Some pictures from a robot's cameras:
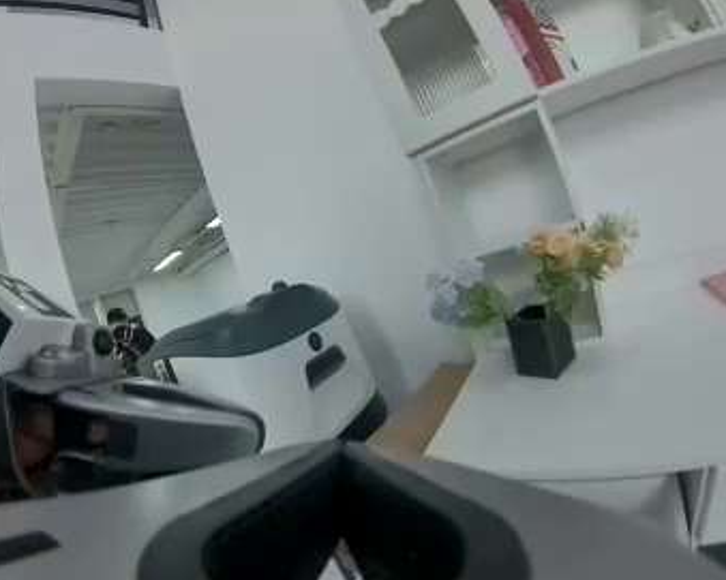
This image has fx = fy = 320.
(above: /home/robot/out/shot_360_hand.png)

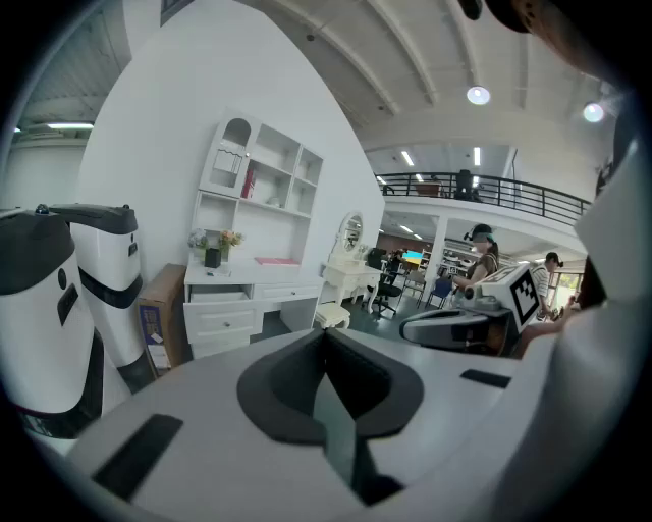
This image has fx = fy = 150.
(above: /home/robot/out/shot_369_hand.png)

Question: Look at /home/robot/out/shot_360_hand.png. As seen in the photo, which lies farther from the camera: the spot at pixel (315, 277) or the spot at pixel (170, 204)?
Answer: spot at pixel (170, 204)

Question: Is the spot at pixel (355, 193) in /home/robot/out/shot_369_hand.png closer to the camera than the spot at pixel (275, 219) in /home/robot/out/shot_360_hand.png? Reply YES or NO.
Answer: NO

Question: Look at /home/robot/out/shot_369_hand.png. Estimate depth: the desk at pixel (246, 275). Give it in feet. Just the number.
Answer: 3.2

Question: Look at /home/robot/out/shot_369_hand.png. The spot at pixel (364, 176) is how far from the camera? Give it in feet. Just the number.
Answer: 7.6

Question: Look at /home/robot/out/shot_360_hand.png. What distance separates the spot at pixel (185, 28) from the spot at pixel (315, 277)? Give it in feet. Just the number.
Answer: 5.3

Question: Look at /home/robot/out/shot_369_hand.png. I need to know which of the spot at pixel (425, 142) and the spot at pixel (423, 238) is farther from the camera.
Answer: spot at pixel (423, 238)

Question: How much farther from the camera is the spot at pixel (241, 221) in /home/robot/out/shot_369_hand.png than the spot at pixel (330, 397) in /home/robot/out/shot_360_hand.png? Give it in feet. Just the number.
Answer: 1.5

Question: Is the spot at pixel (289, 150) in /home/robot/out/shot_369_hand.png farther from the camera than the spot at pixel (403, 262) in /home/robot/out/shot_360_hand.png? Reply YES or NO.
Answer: YES

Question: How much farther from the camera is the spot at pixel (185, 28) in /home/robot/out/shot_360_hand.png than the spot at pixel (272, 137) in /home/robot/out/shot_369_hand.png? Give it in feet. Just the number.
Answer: 0.7

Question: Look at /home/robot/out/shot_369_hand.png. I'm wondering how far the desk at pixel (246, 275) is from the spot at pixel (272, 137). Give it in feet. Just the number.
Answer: 4.0

